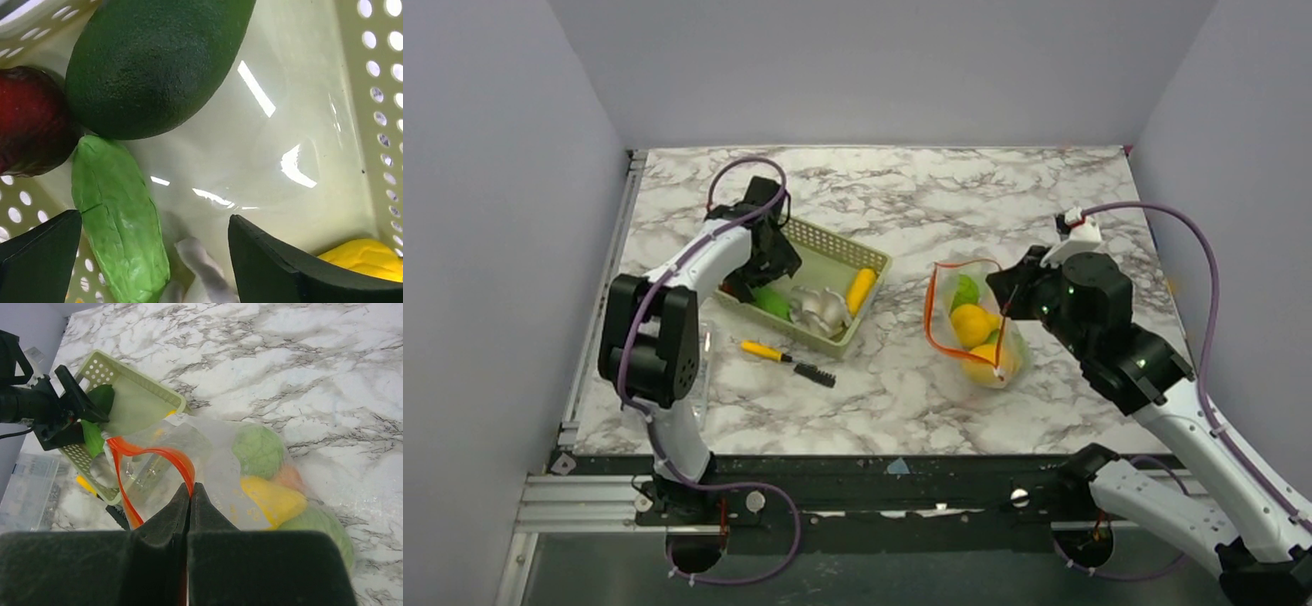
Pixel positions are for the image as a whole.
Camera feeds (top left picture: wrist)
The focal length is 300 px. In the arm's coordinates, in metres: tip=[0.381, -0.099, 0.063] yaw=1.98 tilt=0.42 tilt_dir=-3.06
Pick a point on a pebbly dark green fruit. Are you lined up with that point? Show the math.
Pebbly dark green fruit: at (155, 60)
Where the gripper would land: (150, 213)
Error right in the picture ≈ 0.003 m
Error up in the picture ≈ 0.076 m
Picture right, in the arm's axes = (cos(yaw), sin(yaw)) = (cos(1.98), sin(1.98)) = (-0.398, 0.917)
Picture up, in the arm's axes = (-sin(yaw), cos(yaw)) = (-0.917, -0.398)
Move = error right × picture right + error up × picture up = 0.003 × (-0.398, 0.917) + 0.076 × (-0.917, -0.398) = (-0.071, -0.027) m
Goal = tip + move = (0.381, -0.099) + (-0.071, -0.027) = (0.310, -0.126) m
Length of the move = √((-0.071)² + (-0.027)²) = 0.076 m
Lined up (within 0.02 m)? 0.076 ≥ 0.02, so no
